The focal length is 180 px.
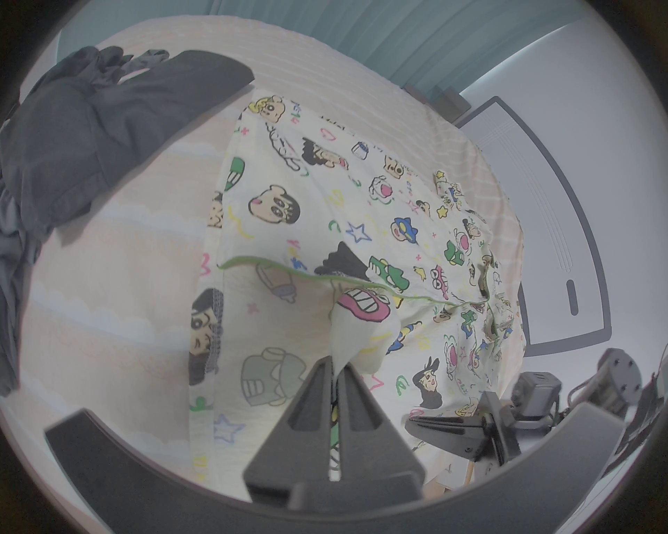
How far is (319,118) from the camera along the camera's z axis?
20.5 cm

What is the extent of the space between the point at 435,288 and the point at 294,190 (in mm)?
203

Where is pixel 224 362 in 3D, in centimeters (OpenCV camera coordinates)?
(-6.9, 6.1, 9.6)

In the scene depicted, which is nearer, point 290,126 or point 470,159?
point 290,126

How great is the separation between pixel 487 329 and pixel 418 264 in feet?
0.74

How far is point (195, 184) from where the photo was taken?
0.383 ft

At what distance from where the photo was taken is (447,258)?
0.26 meters

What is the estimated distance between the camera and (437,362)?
182 millimetres

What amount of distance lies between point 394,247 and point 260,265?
14.5 cm

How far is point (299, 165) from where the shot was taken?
0.503 ft

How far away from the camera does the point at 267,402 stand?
0.10 meters

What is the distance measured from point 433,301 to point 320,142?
0.24 meters

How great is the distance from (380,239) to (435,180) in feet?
0.97

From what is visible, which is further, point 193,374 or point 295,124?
point 295,124

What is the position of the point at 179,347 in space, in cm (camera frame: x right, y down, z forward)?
(-9.7, 5.1, 8.6)

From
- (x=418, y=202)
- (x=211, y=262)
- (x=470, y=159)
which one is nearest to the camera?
(x=211, y=262)

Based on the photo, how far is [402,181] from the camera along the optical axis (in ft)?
0.88

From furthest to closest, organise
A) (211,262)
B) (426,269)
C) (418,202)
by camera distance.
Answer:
1. (418,202)
2. (426,269)
3. (211,262)

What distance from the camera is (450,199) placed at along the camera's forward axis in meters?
0.32

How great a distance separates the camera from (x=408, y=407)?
15.2cm

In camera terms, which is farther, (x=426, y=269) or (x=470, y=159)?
(x=470, y=159)

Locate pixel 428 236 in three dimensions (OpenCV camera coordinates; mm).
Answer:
(144, -47, 251)

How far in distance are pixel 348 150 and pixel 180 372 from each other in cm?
29.1
